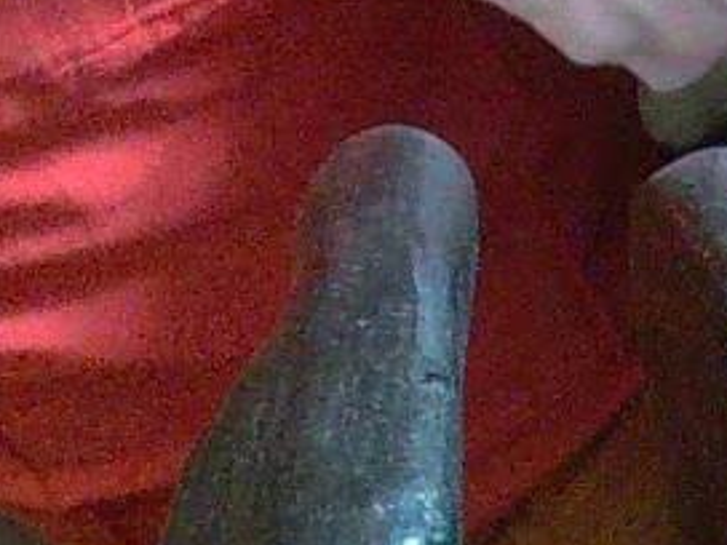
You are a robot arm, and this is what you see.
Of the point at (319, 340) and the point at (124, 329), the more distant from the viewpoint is the point at (124, 329).
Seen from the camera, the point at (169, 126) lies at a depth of 0.336 meters.
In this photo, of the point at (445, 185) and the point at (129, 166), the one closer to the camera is the point at (445, 185).
